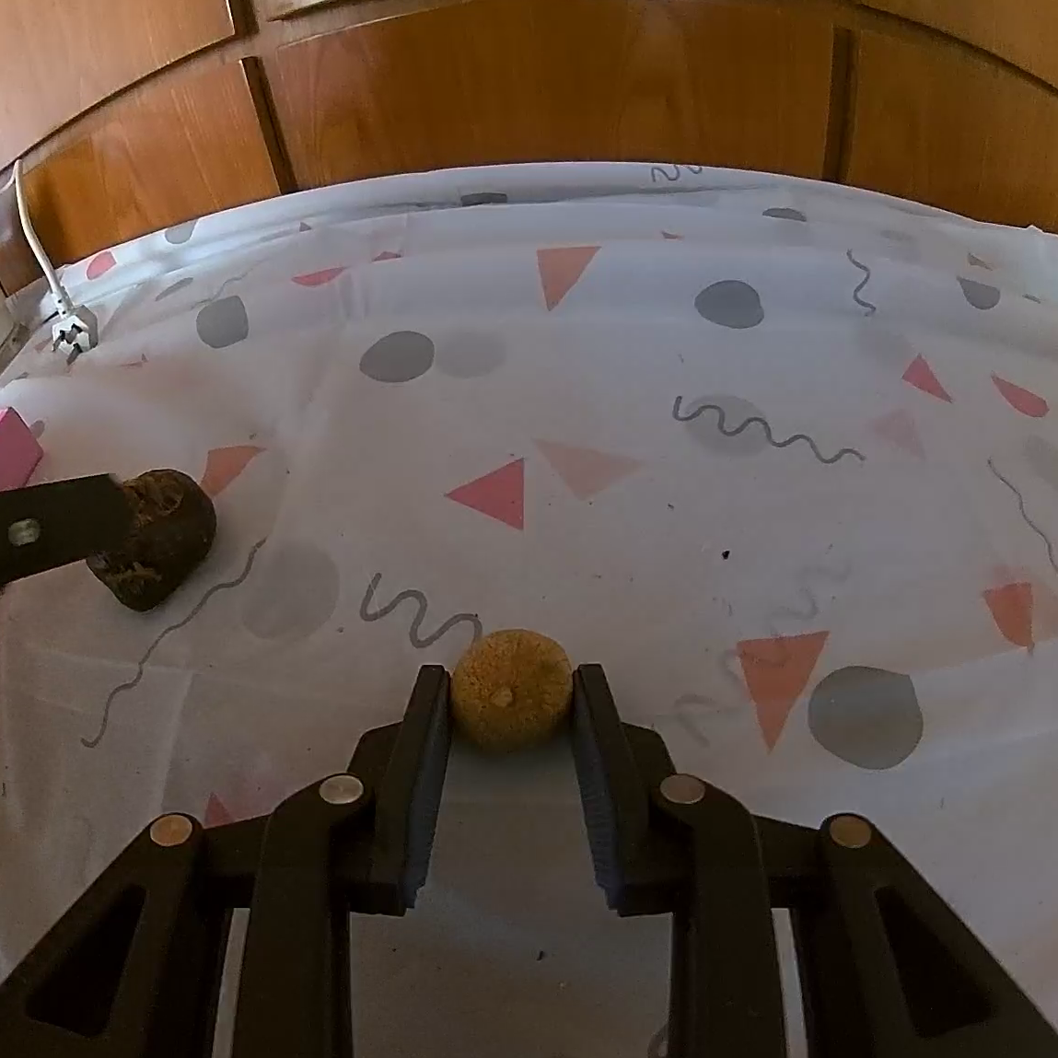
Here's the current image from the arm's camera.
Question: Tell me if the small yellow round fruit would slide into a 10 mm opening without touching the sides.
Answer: No.

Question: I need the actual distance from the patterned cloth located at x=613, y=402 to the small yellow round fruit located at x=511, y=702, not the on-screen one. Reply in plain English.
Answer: Straight line: 118 mm.

